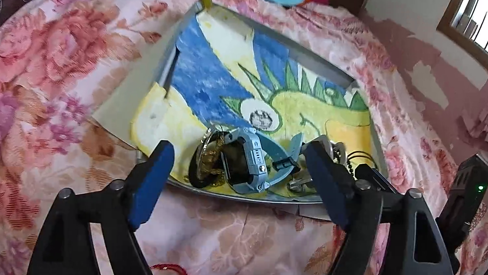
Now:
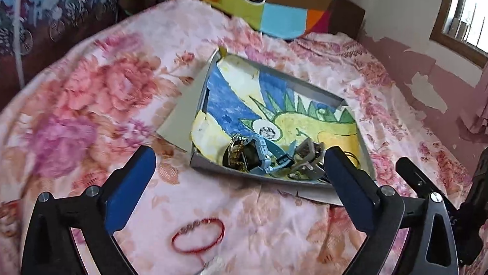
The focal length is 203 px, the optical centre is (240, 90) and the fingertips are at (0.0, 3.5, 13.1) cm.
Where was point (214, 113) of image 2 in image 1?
[183, 87]
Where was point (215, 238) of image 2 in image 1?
out of view
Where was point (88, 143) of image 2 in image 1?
[4, 133]
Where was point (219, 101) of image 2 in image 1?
[193, 68]
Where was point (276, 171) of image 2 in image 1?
[272, 185]
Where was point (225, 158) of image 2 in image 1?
[192, 165]
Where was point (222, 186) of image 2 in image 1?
[188, 206]
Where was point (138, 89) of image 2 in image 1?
[81, 50]
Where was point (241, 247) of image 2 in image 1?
out of view
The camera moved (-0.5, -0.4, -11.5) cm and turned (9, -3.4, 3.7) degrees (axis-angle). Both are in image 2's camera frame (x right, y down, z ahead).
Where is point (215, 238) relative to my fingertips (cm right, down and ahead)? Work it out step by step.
Same point in image 1: out of view, so can't triangulate
Estimated depth ≈ 17.8 cm
Right of the camera ≈ -2.7 cm
Down from the camera ≈ 16.2 cm
Offset = (right, down, depth) − fingertips = (-2.7, 16.2, 17.8) − (0.0, 3.5, 13.1) = (-2.7, 12.7, 4.7) cm
Would closing now pinch that exact spot? no
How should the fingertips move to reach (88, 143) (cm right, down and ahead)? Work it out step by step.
Same point in image 1: (4, 133)
Lens distortion: too large to triangulate
Estimated depth ≈ 19.3 cm
Right of the camera ≈ -18.7 cm
Down from the camera ≈ 6.5 cm
Offset = (right, down, depth) − fingertips = (-18.7, 6.5, 19.3) − (0.0, 3.5, 13.1) = (-18.7, 3.0, 6.2) cm
Would closing now pinch that exact spot? no
